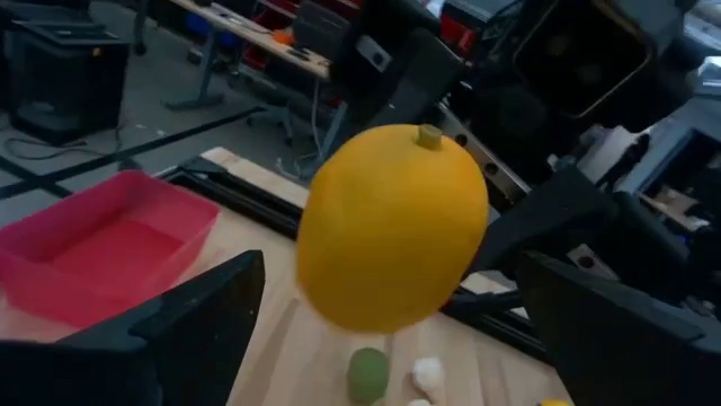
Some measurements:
The depth of the green fruit at pixel (368, 360) is 390 millimeters.
The distance of the yellow fruit at pixel (394, 221) from the green fruit at pixel (368, 360) is about 340 millimeters.
For the yellow fruit at pixel (394, 221), the width is 49 millimeters.
